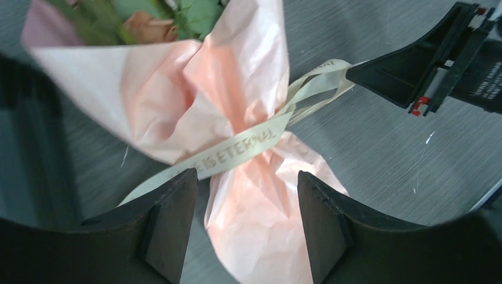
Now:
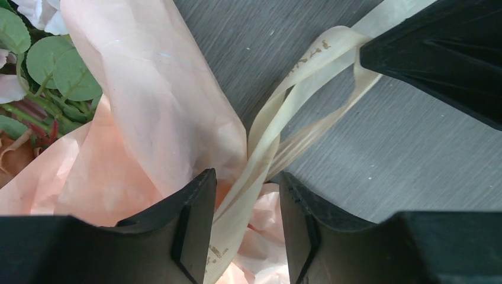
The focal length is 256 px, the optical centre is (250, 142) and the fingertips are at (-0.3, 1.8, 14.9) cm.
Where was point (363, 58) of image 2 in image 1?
[348, 74]
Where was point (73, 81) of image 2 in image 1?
[197, 18]
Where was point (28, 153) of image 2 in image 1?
[164, 31]
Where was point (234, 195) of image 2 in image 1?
[278, 115]
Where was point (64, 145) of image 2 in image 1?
[188, 45]
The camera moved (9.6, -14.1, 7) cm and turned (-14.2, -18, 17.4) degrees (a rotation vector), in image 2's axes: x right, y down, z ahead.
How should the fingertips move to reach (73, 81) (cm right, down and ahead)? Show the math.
Same point in image 1: (197, 18)
Lens distortion: small
With the camera's turn undone = (197, 18) rotated by (14.2, 18, -17.4) degrees = (226, -52)
Disparity in x = 226 − 73 = 153 px
Pixels from centre = 226 − 250 = -24 px
Depth = (focal length × move right − pixels from centre × move ahead) ÷ disparity = (256 × 9.6 − (-24) × 7) ÷ 153 = (2457.6 − (-168)) ÷ 153 = 2625.6 ÷ 153 = 17.2 cm
Right of the camera = (x − centre x) × depth ÷ focal length = (73 − 250) × 17.2 ÷ 256 = -11.9 cm
Down from the camera = (y − centre y) × depth ÷ focal length = (81 − 142) × 17.2 ÷ 256 = -4.1 cm
From the fingertips = (right, down, depth) − fingertips = (-11.9, -4.1, 17.2) − (-0.3, 1.8, 14.9) = (-11.6, -5.9, 2.3) cm
Between the fingers? no
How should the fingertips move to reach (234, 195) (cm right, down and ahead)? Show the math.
Same point in image 1: (278, 115)
Lens distortion: small
With the camera's turn undone = (278, 115) rotated by (14.2, 18, -17.4) degrees = (347, 21)
Disparity in y = 21 − 195 = -174 px
Pixels from centre = 21 − 142 = -121 px
Depth = (focal length × move down − pixels from centre × move ahead) ÷ disparity = (256 × (-14.1) − (-121) × 7) ÷ (-174) = (-3609.6 − (-847)) ÷ (-174) = -2762.6 ÷ (-174) = 15.9 cm
Right of the camera = (x − centre x) × depth ÷ focal length = (234 − 250) × 15.9 ÷ 256 = -1.0 cm
Down from the camera = (y − centre y) × depth ÷ focal length = (195 − 142) × 15.9 ÷ 256 = 3.3 cm
From the fingertips = (right, down, depth) − fingertips = (-1.0, 3.3, 15.9) − (-0.3, 1.8, 14.9) = (-0.7, 1.5, 1.0) cm
Between the fingers? maybe
